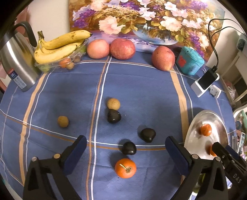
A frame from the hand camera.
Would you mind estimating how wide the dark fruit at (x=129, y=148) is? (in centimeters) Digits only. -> 2.7
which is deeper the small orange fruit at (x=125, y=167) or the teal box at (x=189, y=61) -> teal box
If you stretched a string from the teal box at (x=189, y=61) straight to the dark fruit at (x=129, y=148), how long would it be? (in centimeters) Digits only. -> 31.1
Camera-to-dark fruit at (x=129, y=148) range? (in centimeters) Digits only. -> 15.3
